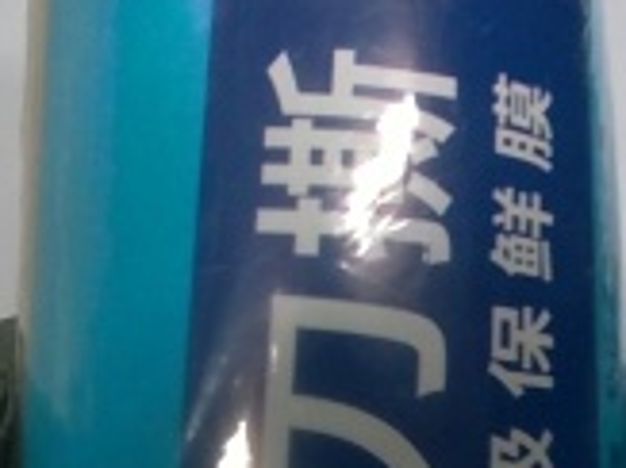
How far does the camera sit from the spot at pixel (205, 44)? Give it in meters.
0.063
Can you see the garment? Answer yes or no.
No
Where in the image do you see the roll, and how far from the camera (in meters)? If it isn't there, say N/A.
(324, 358), 0.055 m
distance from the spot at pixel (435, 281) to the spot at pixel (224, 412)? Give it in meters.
0.016
